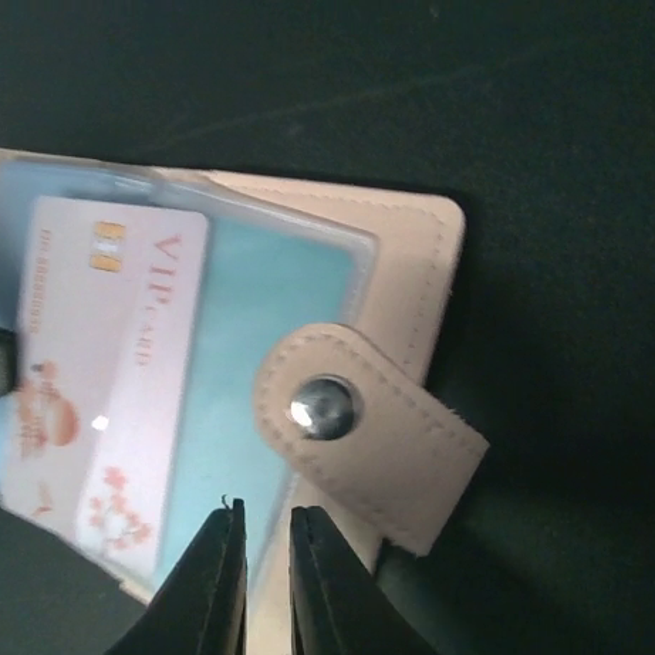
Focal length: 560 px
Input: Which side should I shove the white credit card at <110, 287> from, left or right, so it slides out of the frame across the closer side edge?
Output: Right
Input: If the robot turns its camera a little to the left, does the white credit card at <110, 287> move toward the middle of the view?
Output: Yes
